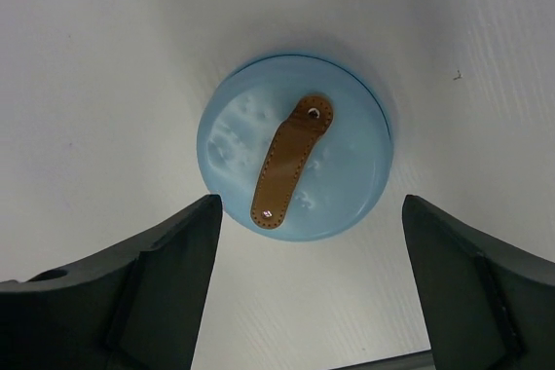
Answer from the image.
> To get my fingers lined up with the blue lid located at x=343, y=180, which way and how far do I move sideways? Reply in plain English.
Something like 1.7 centimeters right.
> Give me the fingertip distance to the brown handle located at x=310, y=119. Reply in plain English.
5.2 centimeters in a straight line.
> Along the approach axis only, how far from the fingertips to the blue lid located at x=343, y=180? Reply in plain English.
The blue lid located at x=343, y=180: 3.8 centimeters.
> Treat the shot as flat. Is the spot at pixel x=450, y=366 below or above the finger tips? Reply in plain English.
The spot at pixel x=450, y=366 appears below the finger tips in the shot.
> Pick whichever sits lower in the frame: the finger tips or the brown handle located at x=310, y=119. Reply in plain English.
The finger tips are lower in the frame.
